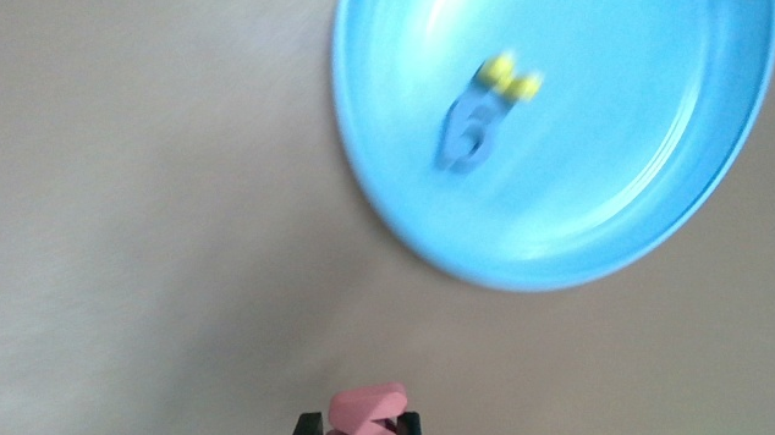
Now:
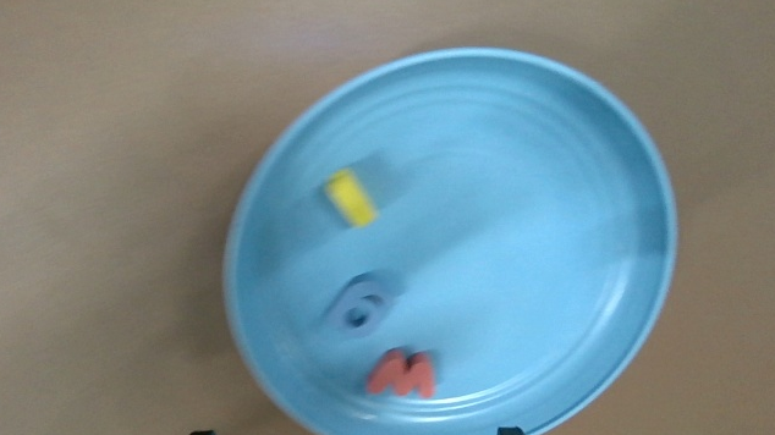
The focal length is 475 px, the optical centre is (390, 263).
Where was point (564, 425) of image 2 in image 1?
[704, 219]
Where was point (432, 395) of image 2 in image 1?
[566, 214]
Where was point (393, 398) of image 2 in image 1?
[528, 231]
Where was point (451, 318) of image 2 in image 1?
[561, 122]
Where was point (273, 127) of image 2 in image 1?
out of view
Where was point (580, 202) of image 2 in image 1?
out of view
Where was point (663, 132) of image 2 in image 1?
out of view
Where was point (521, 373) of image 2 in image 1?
[647, 164]
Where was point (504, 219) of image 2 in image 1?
out of view
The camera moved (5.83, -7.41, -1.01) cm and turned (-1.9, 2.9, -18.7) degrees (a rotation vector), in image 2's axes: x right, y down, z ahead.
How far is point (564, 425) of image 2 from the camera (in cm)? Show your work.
In image 1: (704, 219)
Lens distortion: small
With the camera's turn undone = (704, 219) rotated by (1.9, -2.9, 18.7) degrees = (671, 301)
Disparity in y = 301 − 425 = -124 px
Pixels from centre = 301 − 263 = 38 px
Depth = (focal length × move down − pixels from centre × move ahead) ÷ disparity = (475 × (-7.41) − 38 × (-1.01)) ÷ (-124) = (-3519.75 − (-38.38)) ÷ (-124) = -3481.37 ÷ (-124) = 28.1 cm
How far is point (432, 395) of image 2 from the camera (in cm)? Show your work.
In image 1: (566, 214)
Lens distortion: small
With the camera's turn undone = (566, 214) rotated by (1.9, -2.9, 18.7) degrees = (549, 254)
Disparity in y = 254 − 395 = -141 px
Pixels from centre = 254 − 263 = -9 px
Depth = (focal length × move down − pixels from centre × move ahead) ÷ disparity = (475 × (-7.41) − (-9) × (-1.01)) ÷ (-141) = (-3519.75 − 9.09) ÷ (-141) = -3528.84 ÷ (-141) = 25.0 cm
